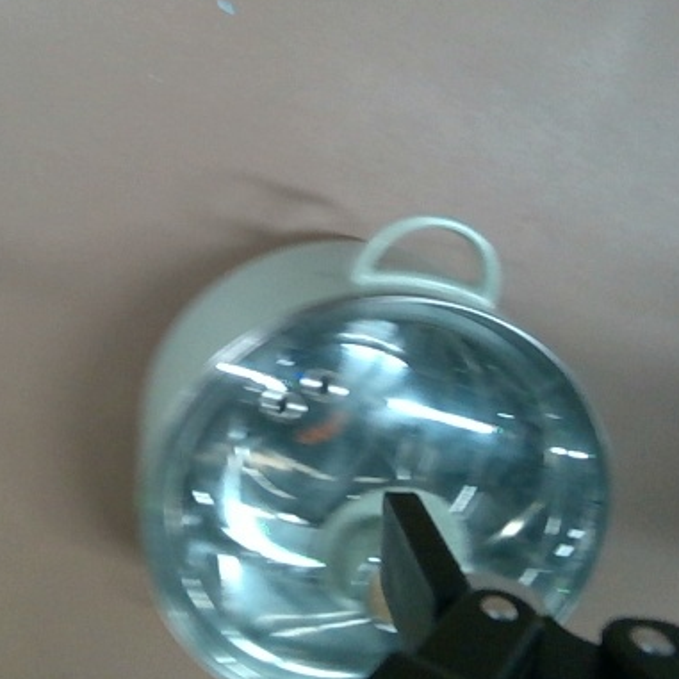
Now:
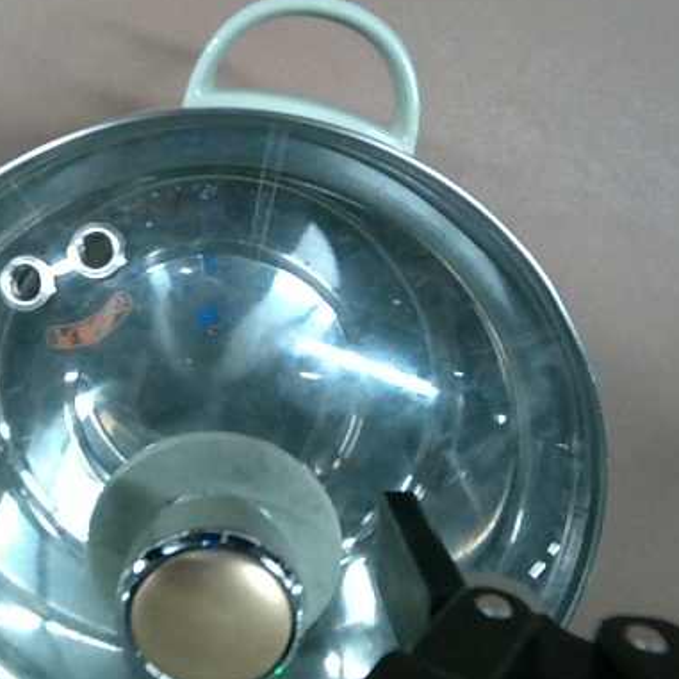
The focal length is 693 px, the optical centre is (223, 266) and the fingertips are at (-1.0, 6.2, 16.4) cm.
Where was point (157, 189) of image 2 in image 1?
[335, 331]
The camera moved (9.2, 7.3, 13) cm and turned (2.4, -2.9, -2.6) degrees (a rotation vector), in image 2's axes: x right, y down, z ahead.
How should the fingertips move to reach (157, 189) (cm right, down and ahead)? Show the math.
Match in image 1: (335, 331)
Lens distortion: small
With the camera's turn undone = (335, 331) rotated by (-2.4, 2.9, 2.6) degrees = (368, 367)
Shift in x = 368 - 157 = 211 px
Pixels from centre = 368 - 223 = 145 px
Depth = (focal length * move right - pixels from centre * move ahead) / shift = (693 * 9.2 - 145 * 13) / 211 = (6375.6 - 1885) / 211 = 4490.6 / 211 = 21.3 cm
Right of the camera = (x - centre x) * depth / focal length = (157 - 223) * 21.3 / 693 = -2.0 cm
Down from the camera = (y - centre y) * depth / focal length = (189 - 266) * 21.3 / 693 = -2.4 cm
From the fingertips = (right, down, depth) - fingertips = (-2.0, -2.4, 21.3) - (-1.0, 6.2, 16.4) = (-1.0, -8.6, 4.9) cm
Is that point where the fingertips would close? no
